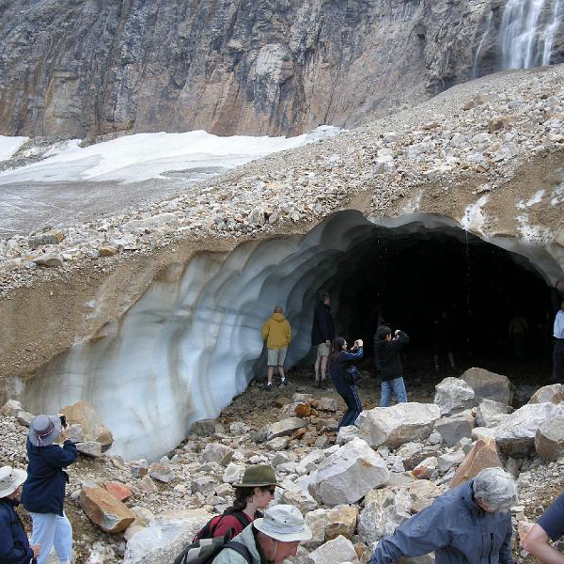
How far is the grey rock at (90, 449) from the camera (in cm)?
668.2
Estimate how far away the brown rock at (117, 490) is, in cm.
635.2
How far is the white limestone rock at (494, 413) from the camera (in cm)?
700.4
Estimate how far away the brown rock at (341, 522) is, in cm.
509.8
